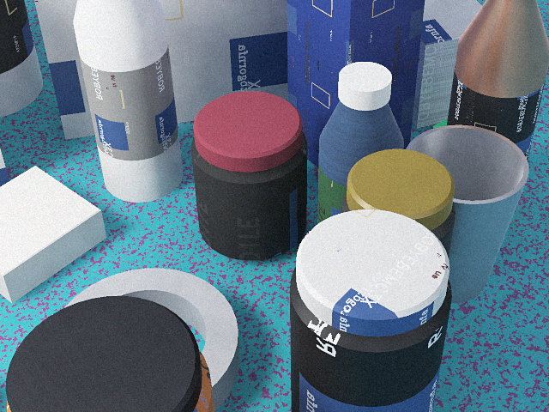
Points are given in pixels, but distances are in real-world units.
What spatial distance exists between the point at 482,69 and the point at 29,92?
38.8cm

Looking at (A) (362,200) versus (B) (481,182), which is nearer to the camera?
(A) (362,200)

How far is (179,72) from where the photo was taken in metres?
0.700

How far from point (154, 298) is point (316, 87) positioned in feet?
0.627

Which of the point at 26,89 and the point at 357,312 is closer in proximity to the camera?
the point at 357,312

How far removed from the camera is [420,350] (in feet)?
1.316

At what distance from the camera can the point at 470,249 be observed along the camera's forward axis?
1.777 ft

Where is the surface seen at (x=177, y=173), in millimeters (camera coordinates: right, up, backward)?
(-73, 24, -668)

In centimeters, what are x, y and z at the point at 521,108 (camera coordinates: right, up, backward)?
(15.7, 6.2, -57.0)

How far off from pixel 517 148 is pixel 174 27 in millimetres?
275

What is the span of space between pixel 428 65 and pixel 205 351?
29.2 cm

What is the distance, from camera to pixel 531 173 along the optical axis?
67.8 cm

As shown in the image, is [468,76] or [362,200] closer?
[362,200]

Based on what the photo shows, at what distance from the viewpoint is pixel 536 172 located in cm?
67.9

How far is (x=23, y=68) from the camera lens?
0.736m

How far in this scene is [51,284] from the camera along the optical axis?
0.604m

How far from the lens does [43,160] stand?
702mm
